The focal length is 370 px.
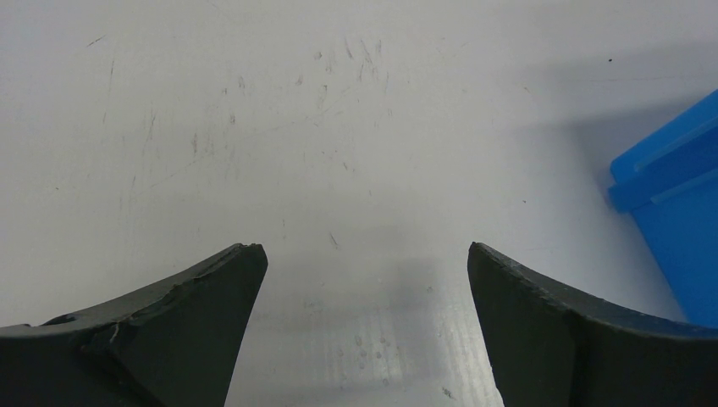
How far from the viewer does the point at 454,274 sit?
8.27 inches

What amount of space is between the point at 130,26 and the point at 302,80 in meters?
0.134

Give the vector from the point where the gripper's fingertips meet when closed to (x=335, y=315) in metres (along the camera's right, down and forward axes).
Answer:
(-0.014, 0.040, 0.051)

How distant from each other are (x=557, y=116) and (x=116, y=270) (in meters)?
0.291

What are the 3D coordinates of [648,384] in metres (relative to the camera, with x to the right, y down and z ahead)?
(0.044, 0.027, 0.056)

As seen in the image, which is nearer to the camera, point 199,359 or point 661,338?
point 661,338

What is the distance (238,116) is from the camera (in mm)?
240

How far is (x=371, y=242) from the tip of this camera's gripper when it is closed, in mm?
65

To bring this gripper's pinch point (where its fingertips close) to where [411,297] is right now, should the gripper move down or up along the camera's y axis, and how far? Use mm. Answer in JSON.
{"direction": "down", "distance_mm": 32}

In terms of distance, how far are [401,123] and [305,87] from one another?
0.070 meters

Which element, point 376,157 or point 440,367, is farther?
point 376,157

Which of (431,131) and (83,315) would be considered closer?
(83,315)

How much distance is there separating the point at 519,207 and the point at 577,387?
164 millimetres

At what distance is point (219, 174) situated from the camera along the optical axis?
0.738 feet

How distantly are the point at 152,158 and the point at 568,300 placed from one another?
0.234 meters

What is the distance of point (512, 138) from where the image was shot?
242mm

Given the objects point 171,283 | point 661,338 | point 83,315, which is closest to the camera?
point 661,338

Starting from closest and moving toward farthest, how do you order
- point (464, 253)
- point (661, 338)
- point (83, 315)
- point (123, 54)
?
point (661, 338)
point (83, 315)
point (464, 253)
point (123, 54)

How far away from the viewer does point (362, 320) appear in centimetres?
20.0

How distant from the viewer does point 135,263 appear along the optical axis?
204 millimetres

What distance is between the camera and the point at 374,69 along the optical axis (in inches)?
10.14

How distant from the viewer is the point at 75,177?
0.723 feet

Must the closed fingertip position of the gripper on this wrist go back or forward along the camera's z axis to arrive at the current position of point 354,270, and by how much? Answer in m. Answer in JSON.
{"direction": "forward", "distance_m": 0.059}

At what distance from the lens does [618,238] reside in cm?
22.0

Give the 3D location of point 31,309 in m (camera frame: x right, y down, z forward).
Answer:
(-0.177, 0.054, 0.193)

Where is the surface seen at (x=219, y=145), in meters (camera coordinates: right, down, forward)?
(-0.092, -0.039, 0.232)

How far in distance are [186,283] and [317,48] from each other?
212mm
